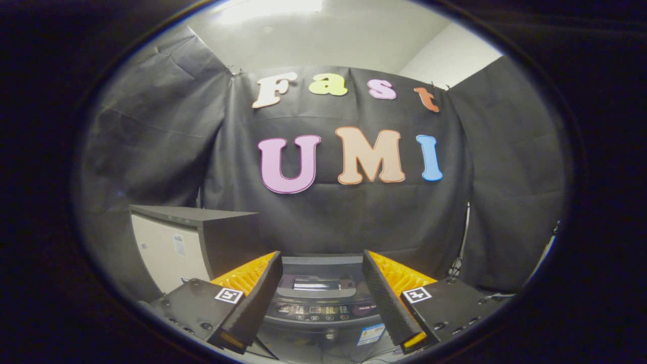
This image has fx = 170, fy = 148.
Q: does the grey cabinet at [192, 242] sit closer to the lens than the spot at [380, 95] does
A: Yep.
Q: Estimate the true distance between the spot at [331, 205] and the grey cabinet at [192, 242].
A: 57.7 centimeters.
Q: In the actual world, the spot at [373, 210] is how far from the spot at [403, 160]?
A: 32.3 centimeters.
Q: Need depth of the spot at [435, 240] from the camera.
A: 72.7 centimeters.
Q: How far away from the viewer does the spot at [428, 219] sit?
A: 73.1 centimeters.
